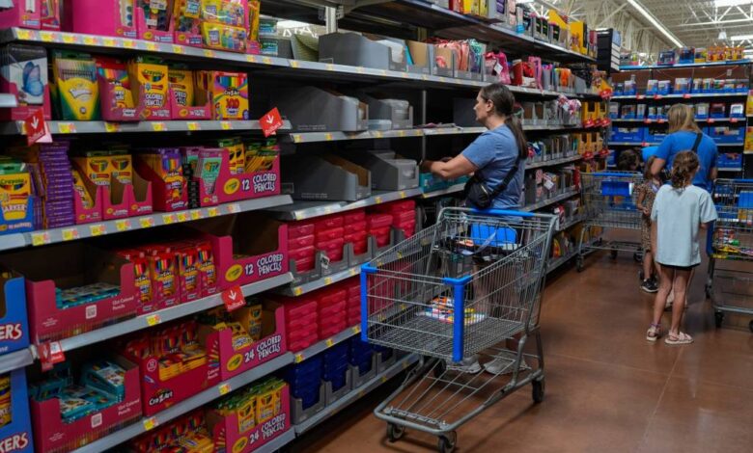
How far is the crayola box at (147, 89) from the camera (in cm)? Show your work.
Edge pixels: (142, 59), (145, 120)
Actual span ≈ 23.4 cm
Span in the image = √((145 − 142)² + (120 − 59)²) = 61 px
Focal length ≈ 640 px
Depth = focal length × actual span / span in the image = 640 × 23.4 / 61 = 245.5 cm
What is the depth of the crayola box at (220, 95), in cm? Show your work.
Edge pixels: (198, 89), (248, 89)
Actual span ≈ 21.9 cm
Span in the image = 248 − 198 = 50 px
Depth = focal length × actual span / span in the image = 640 × 21.9 / 50 = 280.3 cm
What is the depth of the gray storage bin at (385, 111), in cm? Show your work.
Edge pixels: (367, 113), (413, 113)
Actual span ≈ 28.0 cm
Span in the image = 413 − 367 = 46 px
Depth = focal length × actual span / span in the image = 640 × 28.0 / 46 = 389.6 cm
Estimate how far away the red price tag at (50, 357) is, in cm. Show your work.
Edge pixels: (43, 342), (51, 369)
Actual span ≈ 9.5 cm
Span in the image = √((51 − 43)² + (369 − 342)²) = 28 px
Depth = focal length × actual span / span in the image = 640 × 9.5 / 28 = 217.1 cm
